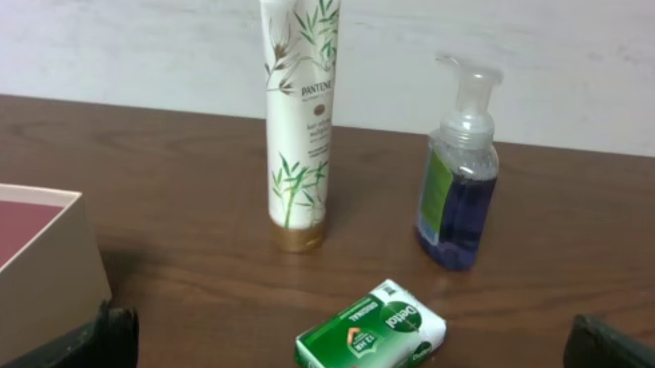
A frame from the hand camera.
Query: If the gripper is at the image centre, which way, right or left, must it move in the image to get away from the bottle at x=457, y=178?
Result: left
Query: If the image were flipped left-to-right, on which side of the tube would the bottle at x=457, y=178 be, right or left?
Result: left
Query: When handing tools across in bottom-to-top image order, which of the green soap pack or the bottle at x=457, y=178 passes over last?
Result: the bottle
